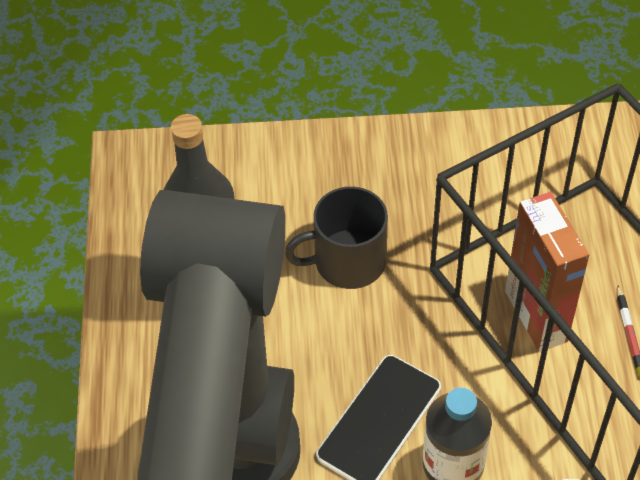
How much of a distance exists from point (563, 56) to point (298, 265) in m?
1.512

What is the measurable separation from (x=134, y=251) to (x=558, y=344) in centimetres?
50.5

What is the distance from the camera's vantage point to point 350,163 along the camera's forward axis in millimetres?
1684

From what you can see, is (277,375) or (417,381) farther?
(417,381)

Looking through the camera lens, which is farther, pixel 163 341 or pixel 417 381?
pixel 417 381

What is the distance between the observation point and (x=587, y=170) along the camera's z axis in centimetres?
166.9

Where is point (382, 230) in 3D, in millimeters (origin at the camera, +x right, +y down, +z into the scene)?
(70, -11, 1519)

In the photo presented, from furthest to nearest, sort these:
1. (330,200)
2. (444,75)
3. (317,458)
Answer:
1. (444,75)
2. (330,200)
3. (317,458)

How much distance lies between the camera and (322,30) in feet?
9.762

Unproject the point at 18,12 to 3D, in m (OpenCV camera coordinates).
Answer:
(-0.668, -0.504, 3.028)

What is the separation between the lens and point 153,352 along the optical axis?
153.6 cm

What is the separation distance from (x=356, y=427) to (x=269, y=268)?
37.7cm

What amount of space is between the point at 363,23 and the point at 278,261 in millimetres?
1866

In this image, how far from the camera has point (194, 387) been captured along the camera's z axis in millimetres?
1077

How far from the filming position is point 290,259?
1554 millimetres

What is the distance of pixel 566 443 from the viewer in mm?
1460

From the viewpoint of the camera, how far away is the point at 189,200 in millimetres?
1153
